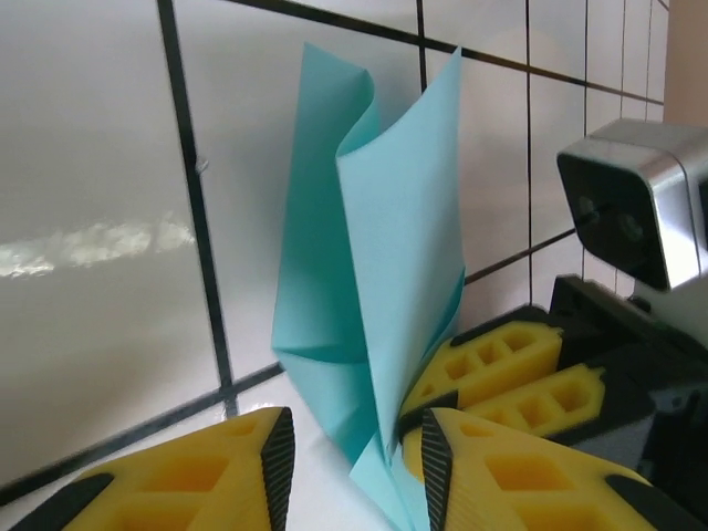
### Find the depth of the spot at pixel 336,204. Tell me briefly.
14.0 cm from the camera.

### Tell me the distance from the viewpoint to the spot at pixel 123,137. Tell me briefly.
The camera is 9.3 cm from the spot at pixel 123,137.

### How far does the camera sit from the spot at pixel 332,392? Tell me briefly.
It's roughly 14.4 cm from the lens.

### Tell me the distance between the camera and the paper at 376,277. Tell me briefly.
Roughly 14.1 cm.

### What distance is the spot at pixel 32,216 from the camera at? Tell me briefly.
The camera is 8.2 cm from the spot at pixel 32,216.

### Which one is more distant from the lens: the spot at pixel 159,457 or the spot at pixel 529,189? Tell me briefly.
The spot at pixel 529,189.

